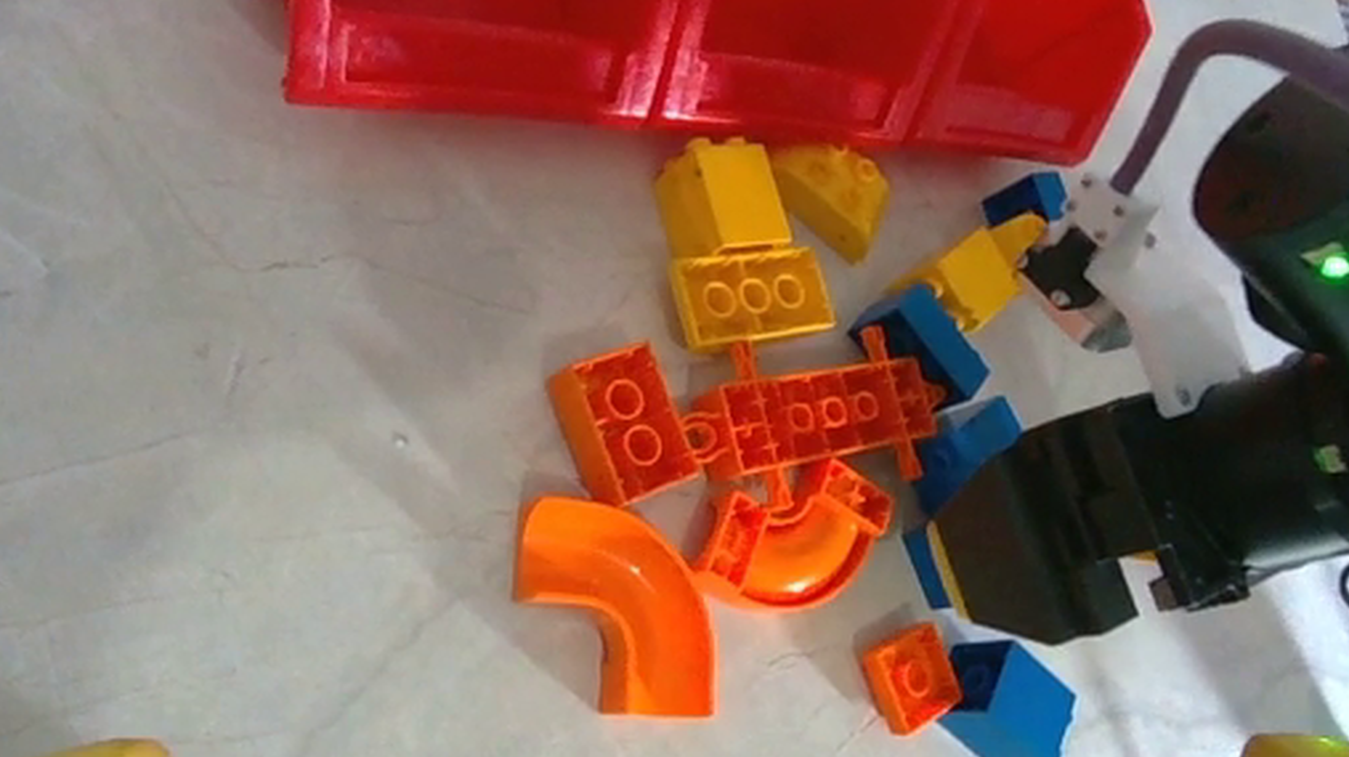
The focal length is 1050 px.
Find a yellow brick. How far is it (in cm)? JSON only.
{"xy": [718, 197], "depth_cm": 36.7}
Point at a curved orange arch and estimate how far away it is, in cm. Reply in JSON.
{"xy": [593, 556], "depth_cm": 32.8}
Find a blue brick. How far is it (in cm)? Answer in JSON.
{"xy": [1013, 715], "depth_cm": 38.0}
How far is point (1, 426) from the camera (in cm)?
26.4
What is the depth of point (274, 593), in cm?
28.8
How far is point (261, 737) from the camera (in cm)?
27.7
